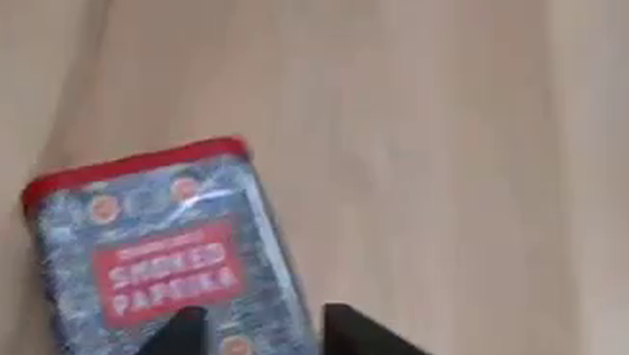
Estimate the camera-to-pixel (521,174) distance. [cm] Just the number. 26.1
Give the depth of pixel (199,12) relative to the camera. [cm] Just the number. 25.1
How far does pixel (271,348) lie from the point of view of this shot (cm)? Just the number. 15.2
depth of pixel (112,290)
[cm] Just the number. 14.8
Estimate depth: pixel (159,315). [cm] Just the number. 14.8
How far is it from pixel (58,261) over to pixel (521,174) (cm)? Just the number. 18.3
